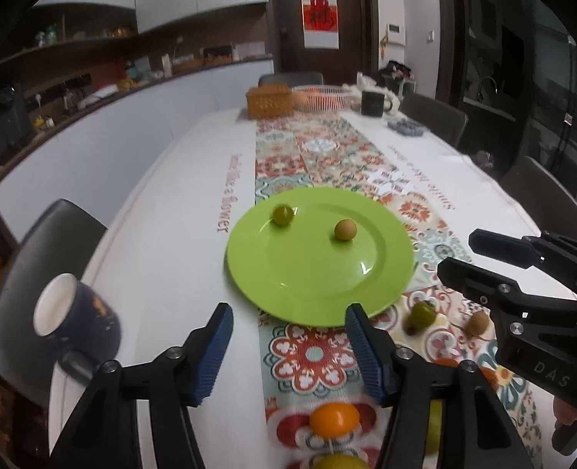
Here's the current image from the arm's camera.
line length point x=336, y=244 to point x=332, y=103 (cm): 69
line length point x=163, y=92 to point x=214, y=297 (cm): 192
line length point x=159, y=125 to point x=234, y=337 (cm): 176
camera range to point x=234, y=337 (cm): 21
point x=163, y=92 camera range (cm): 143
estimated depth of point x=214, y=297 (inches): 10
